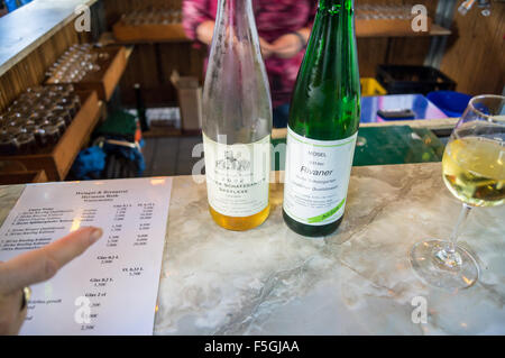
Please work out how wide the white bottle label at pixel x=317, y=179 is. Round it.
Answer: About 4 in
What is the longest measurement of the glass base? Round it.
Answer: About 3 in
